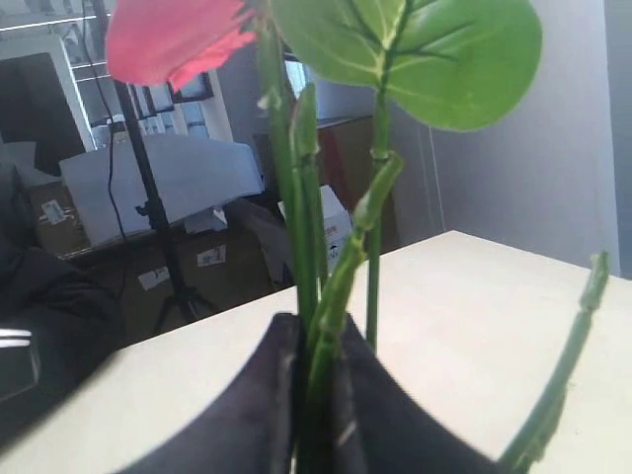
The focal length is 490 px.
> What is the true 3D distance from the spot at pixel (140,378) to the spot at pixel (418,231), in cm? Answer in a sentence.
In the real scene, the spot at pixel (140,378) and the spot at pixel (418,231) are separated by 125 cm, point to point.
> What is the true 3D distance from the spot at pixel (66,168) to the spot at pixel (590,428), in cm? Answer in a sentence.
In the real scene, the spot at pixel (66,168) and the spot at pixel (590,428) are separated by 173 cm, point to point.
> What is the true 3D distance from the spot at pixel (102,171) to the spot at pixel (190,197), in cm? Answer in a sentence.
In the real scene, the spot at pixel (102,171) and the spot at pixel (190,197) are separated by 30 cm, point to point.
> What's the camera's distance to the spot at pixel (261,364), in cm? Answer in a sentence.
The scene depth at the spot at pixel (261,364) is 9 cm.
